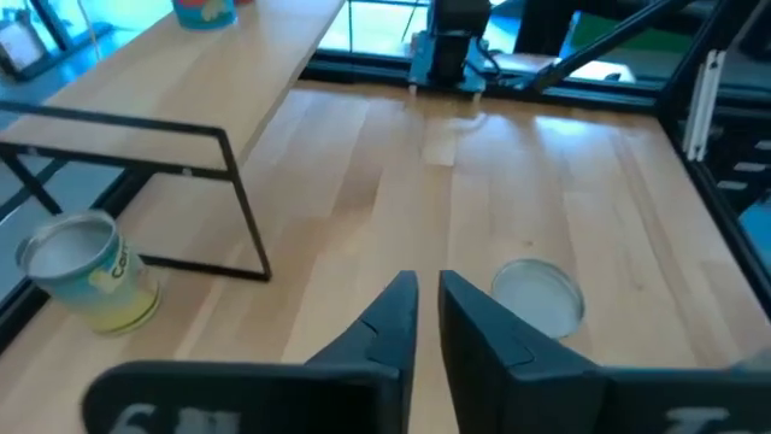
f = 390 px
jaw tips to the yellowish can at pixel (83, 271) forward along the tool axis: 16.3 centimeters
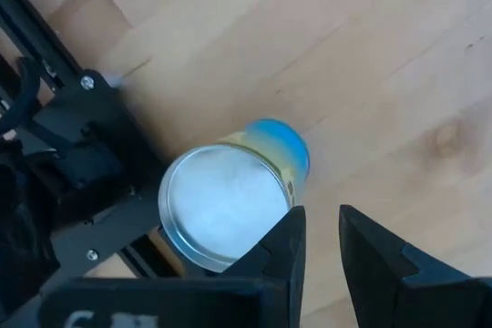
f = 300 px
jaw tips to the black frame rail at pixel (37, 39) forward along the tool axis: 14.9 centimeters
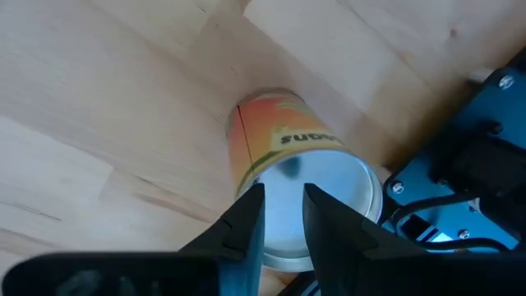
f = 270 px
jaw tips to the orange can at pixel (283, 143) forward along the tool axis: 1.3 centimeters
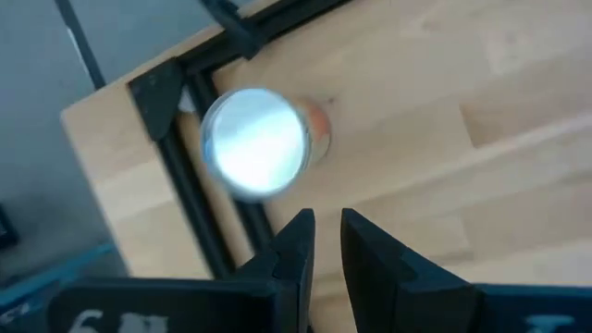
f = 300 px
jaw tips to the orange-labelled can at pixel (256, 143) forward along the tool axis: 7.6 centimeters
